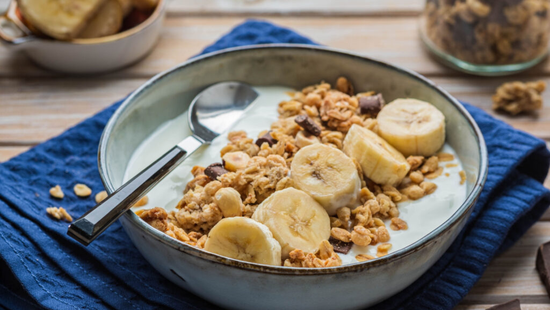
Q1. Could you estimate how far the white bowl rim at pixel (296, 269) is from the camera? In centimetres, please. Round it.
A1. approximately 36 cm

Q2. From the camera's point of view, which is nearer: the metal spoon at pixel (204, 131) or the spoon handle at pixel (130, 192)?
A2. the spoon handle

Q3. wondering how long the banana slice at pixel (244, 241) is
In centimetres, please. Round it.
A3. approximately 3 cm

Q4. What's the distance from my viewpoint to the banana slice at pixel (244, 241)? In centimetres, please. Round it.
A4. approximately 38 cm

